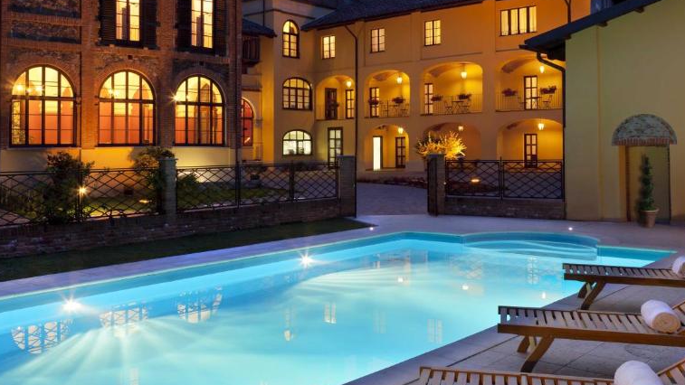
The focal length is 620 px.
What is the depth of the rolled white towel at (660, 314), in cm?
462.1
